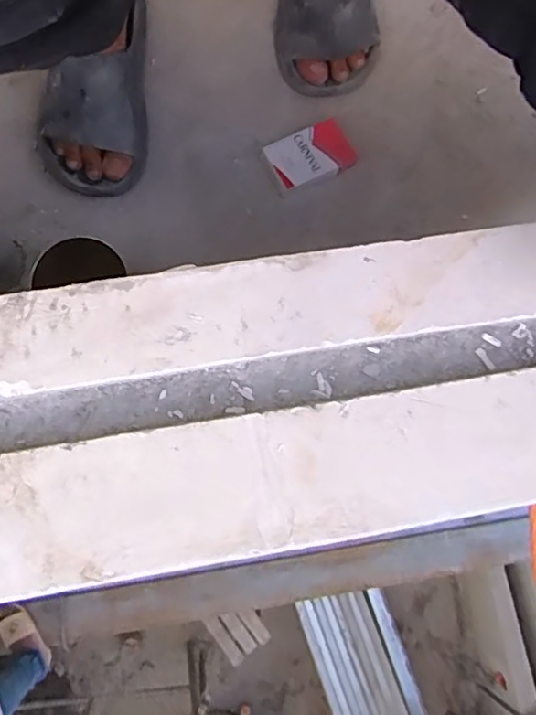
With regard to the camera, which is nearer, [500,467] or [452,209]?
[500,467]

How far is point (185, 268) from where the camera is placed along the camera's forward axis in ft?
1.084

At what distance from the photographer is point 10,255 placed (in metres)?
0.563

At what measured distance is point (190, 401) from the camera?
1.115ft

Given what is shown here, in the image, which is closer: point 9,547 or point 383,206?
point 9,547

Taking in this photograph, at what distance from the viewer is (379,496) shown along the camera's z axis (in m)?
0.327

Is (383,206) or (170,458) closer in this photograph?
(170,458)

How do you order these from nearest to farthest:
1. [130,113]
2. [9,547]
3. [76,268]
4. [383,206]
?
1. [9,547]
2. [76,268]
3. [130,113]
4. [383,206]

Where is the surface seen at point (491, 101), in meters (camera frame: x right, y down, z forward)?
(0.256, -0.297, 0.676)

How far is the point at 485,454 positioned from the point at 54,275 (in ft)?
1.079

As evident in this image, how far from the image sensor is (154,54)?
62.4 cm

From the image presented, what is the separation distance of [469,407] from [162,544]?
0.178 meters

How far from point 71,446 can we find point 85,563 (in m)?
0.057

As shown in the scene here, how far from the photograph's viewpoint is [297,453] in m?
0.325

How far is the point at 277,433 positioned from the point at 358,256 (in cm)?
11.1

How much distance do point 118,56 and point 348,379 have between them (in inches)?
16.22

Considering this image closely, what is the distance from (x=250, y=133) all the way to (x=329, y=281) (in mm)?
360

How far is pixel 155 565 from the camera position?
0.311 m

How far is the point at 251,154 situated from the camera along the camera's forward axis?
62.7cm

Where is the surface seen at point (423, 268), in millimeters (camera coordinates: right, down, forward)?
(87, -53, 347)

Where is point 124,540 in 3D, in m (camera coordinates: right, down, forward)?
(-0.073, 0.090, 0.306)

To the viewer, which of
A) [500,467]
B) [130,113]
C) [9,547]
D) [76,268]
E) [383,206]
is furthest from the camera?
[383,206]

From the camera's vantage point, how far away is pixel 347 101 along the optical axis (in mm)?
646
